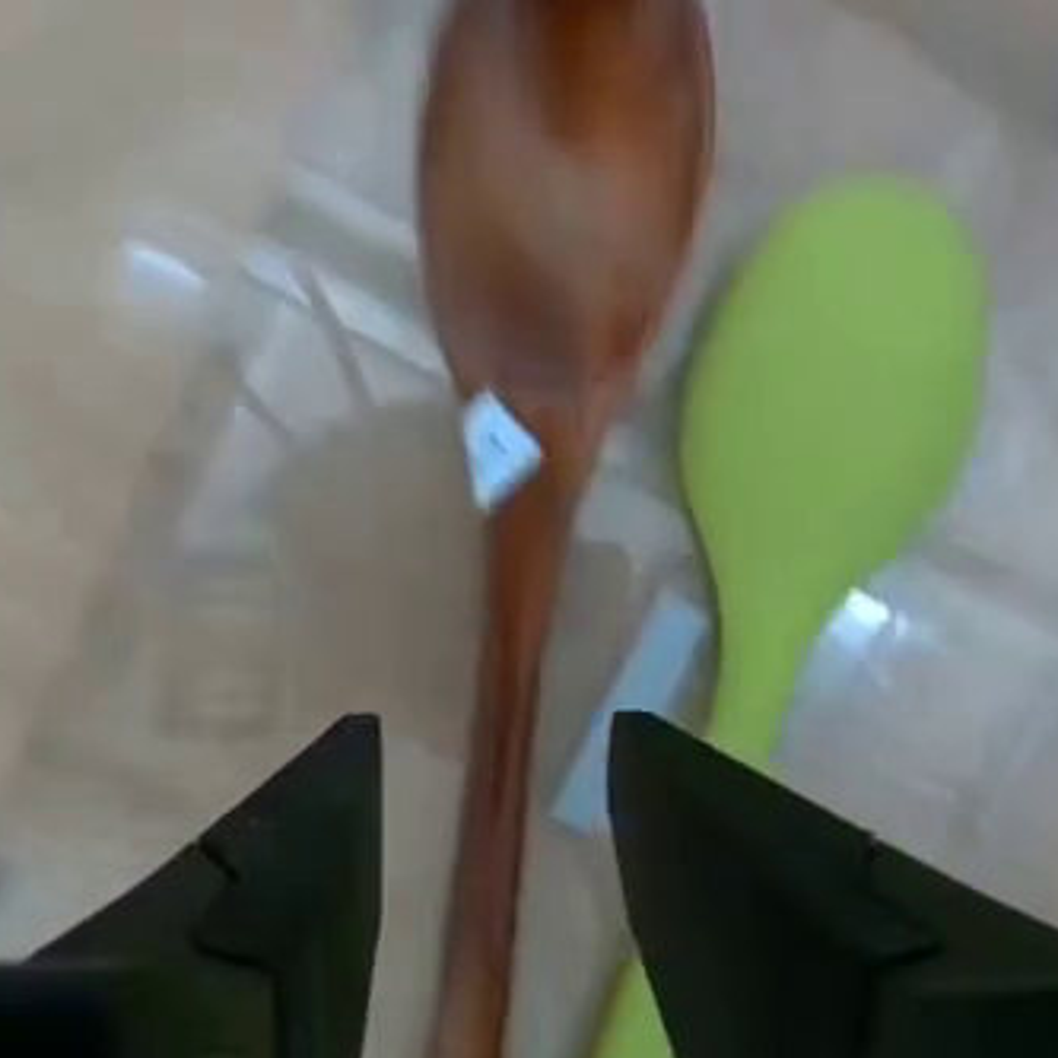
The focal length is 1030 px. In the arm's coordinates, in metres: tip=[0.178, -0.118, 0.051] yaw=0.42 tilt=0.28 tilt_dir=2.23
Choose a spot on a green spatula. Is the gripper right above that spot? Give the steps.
Green spatula: at (843, 344)
Where the gripper would land: (482, 666)
Error right in the image ≈ 0.056 m
Error up in the image ≈ 0.051 m
Image right, in the arm's axes = (cos(yaw), sin(yaw)) = (cos(0.42), sin(0.42)) = (0.913, 0.408)
Image up, in the arm's axes = (-sin(yaw), cos(yaw)) = (-0.408, 0.913)
Move = error right × image right + error up × image up = 0.056 × (0.913, 0.408) + 0.051 × (-0.408, 0.913) = (0.030, 0.069) m
Goal = tip + move = (0.178, -0.118) + (0.030, 0.069) = (0.208, -0.049) m
Length of the move = √(0.030² + 0.069²) = 0.075 m
Lined up (within 0.02 m)? 0.075 ≥ 0.02, so no
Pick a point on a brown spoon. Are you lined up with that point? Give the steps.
Brown spoon: at (567, 112)
Where the gripper would land: (482, 666)
Error right in the image ≈ 0.012 m
Error up in the image ≈ 0.083 m
Image right, in the arm's axes = (cos(yaw), sin(yaw)) = (cos(0.42), sin(0.42)) = (0.913, 0.408)
Image up, in the arm's axes = (-sin(yaw), cos(yaw)) = (-0.408, 0.913)
Move = error right × image right + error up × image up = 0.012 × (0.913, 0.408) + 0.083 × (-0.408, 0.913) = (-0.023, 0.081) m
Goal = tip + move = (0.178, -0.118) + (-0.023, 0.081) = (0.155, -0.037) m
Length of the move = √((-0.023)² + 0.081²) = 0.084 m
Lined up (within 0.02 m)? 0.084 ≥ 0.02, so no
